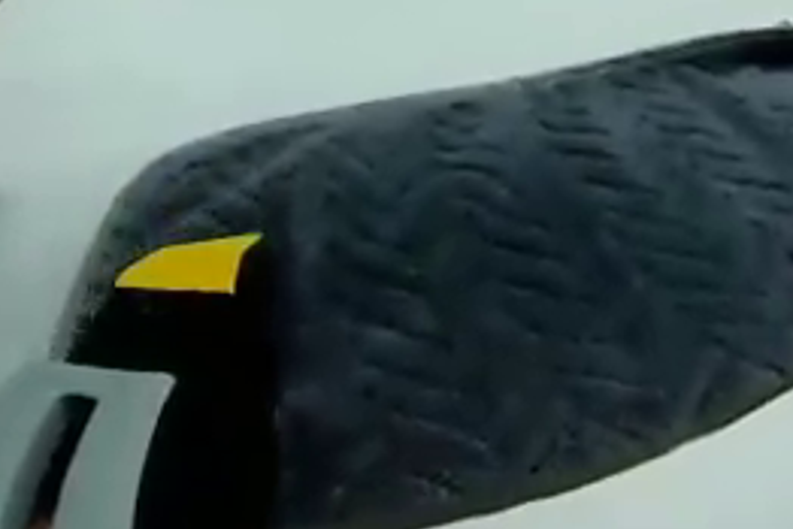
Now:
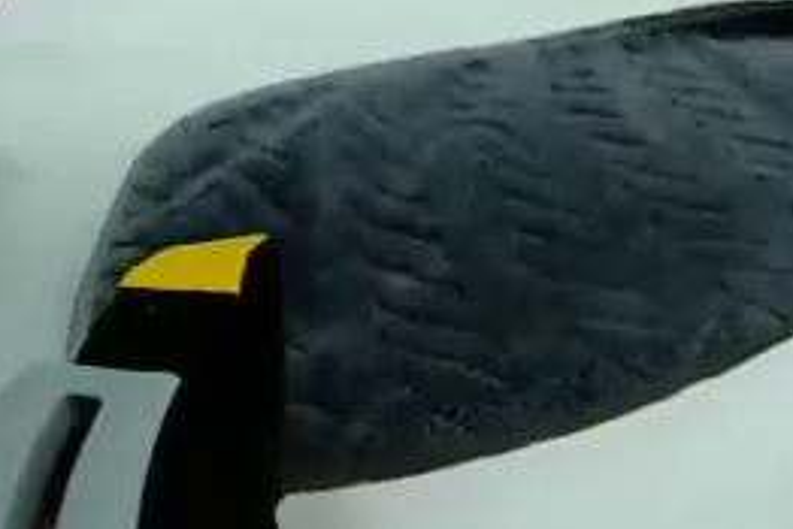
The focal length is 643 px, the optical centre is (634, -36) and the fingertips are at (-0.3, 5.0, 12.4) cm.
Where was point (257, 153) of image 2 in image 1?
[236, 196]
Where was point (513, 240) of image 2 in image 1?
[500, 292]
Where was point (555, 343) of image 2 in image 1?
[542, 402]
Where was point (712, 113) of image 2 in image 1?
[708, 154]
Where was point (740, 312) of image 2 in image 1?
[735, 369]
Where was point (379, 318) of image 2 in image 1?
[361, 375]
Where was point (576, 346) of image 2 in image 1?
[564, 406]
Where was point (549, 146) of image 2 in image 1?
[538, 192]
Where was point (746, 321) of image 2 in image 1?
[741, 378]
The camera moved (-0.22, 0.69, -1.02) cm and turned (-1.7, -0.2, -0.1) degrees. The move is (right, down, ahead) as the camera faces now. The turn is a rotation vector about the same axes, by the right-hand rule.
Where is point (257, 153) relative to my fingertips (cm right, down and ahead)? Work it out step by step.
Match in image 1: (236, 196)
Lens distortion: too large to triangulate
Depth by eye ~ 19.8 cm
Right of the camera ~ -13.8 cm
Down from the camera ~ 6.9 cm
From the fingertips = (right, down, depth) - fingertips = (-13.8, 6.9, 19.8) - (-0.3, 5.0, 12.4) = (-13.5, 1.9, 7.4) cm
Between the fingers? no
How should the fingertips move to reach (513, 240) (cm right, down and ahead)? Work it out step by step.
Match in image 1: (500, 292)
Lens distortion: too large to triangulate
Depth by eye ~ 19.0 cm
Right of the camera ~ -3.9 cm
Down from the camera ~ 8.8 cm
From the fingertips = (right, down, depth) - fingertips = (-3.9, 8.8, 19.0) - (-0.3, 5.0, 12.4) = (-3.6, 3.8, 6.6) cm
Between the fingers? no
